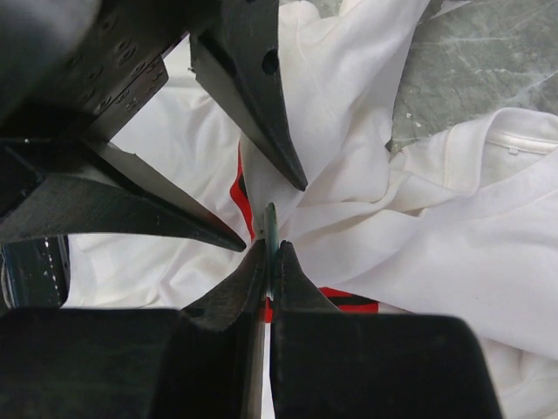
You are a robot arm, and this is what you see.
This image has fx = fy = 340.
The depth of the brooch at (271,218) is 14.6 cm.
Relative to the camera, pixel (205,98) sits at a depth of 30.9 cm.
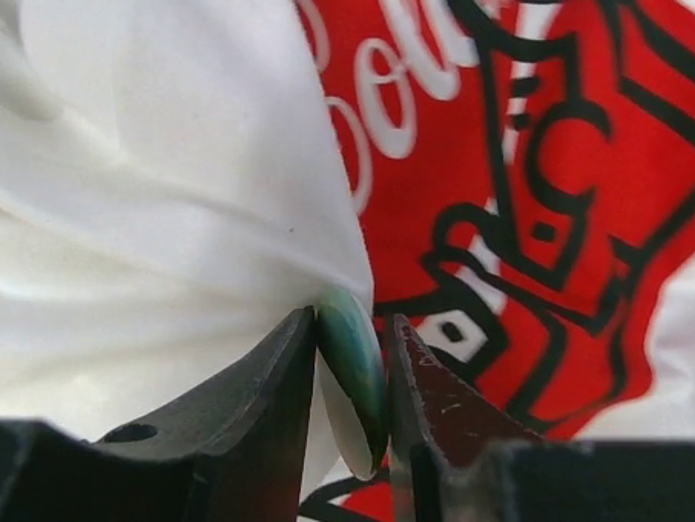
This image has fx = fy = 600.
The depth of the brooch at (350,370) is 12.7 cm.
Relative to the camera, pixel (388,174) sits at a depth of 20.6 cm.
